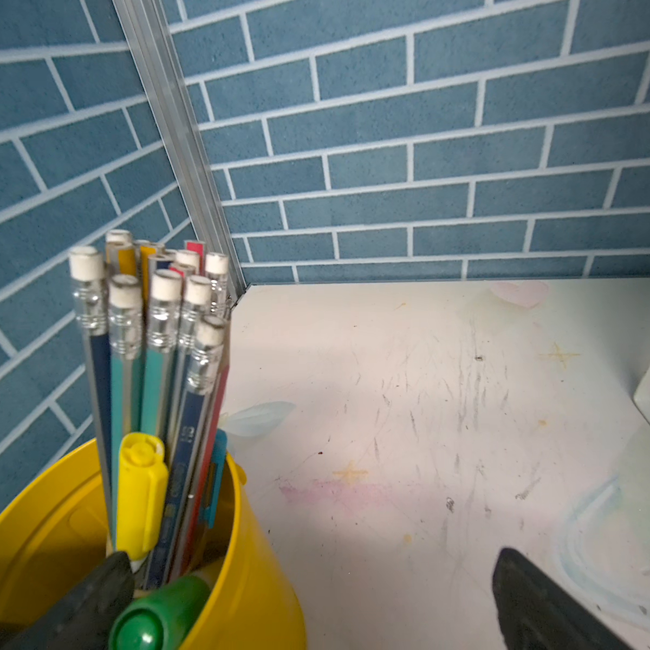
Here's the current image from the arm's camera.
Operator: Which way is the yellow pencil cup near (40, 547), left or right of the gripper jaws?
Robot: left
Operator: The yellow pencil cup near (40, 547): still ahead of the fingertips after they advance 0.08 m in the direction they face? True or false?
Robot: false
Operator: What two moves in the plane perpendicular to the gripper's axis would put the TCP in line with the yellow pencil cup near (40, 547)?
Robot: left 0.107 m; down 0.041 m
